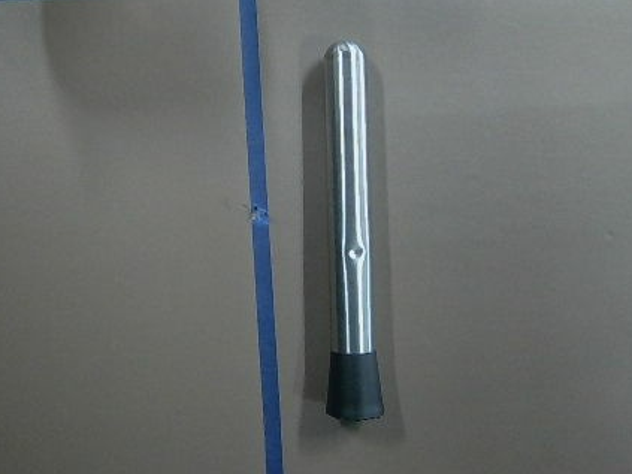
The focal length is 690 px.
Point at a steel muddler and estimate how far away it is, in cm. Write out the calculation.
Pixel: (350, 235)
Edges: (353, 44), (354, 423)
Size in the image = √((354 - 353)² + (423 - 44)²) = 379 px
Real size ≈ 20.7 cm
Distance = focal length × real size / size in the image = 690 × 20.7 / 379 = 37.7 cm
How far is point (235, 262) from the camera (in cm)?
39.7
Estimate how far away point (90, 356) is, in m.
0.39
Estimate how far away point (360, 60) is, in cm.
38.8
